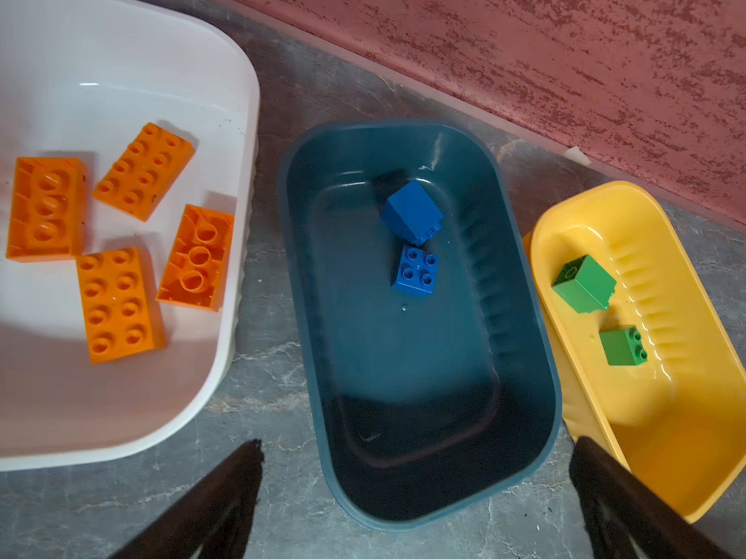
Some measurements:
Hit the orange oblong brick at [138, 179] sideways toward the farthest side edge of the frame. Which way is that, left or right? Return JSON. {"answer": "right"}
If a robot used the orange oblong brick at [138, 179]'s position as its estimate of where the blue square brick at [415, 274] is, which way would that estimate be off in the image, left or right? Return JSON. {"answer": "left"}
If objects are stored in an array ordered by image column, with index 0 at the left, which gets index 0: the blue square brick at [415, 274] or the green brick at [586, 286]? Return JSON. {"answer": "the blue square brick"}
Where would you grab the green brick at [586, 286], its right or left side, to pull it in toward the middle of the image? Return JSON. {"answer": "left"}
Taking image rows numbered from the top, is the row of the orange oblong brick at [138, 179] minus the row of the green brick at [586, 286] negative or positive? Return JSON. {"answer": "negative"}
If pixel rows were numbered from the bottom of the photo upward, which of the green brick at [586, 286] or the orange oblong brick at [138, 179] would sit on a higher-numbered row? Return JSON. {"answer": "the orange oblong brick"}
